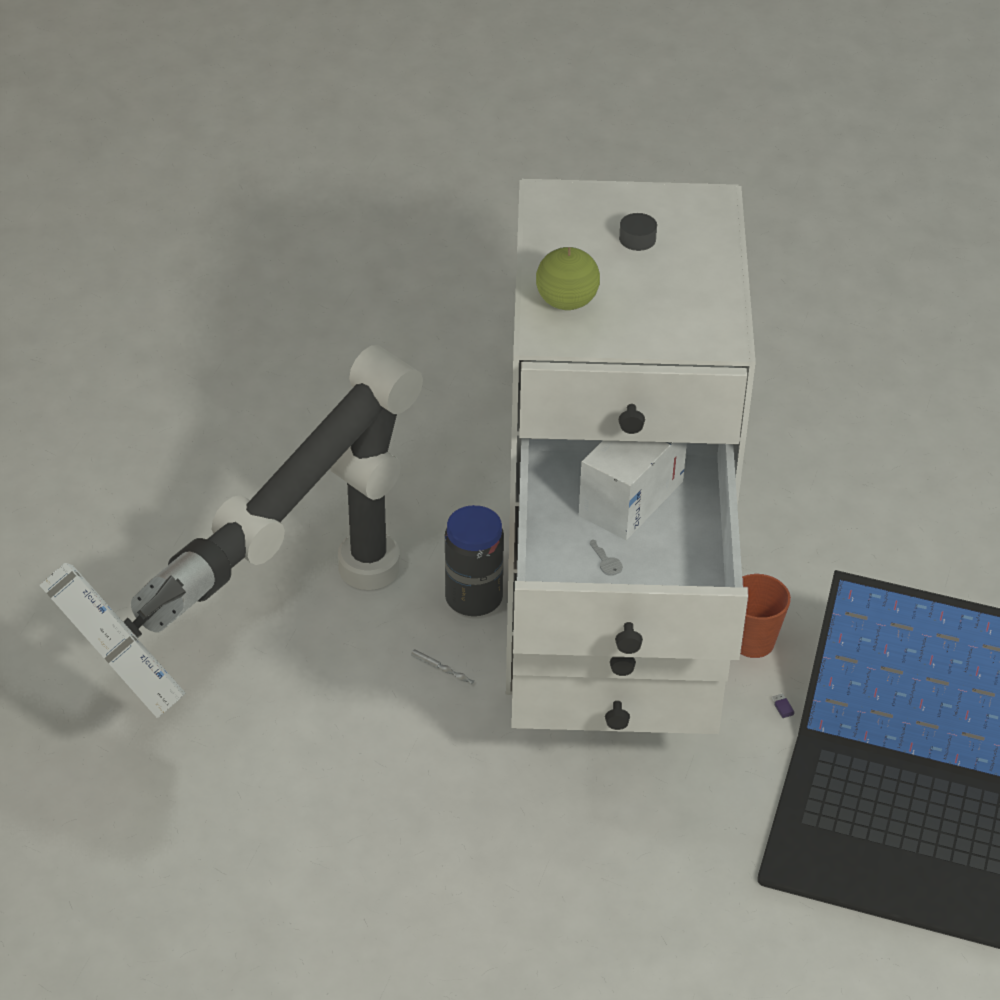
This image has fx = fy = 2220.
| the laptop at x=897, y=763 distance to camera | 2.57 meters |
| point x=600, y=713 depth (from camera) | 2.44 meters |
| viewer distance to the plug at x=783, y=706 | 2.63 meters |
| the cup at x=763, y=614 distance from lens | 2.71 meters |
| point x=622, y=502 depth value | 2.34 meters |
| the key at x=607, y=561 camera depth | 2.35 meters |
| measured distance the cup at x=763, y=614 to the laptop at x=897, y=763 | 0.26 meters |
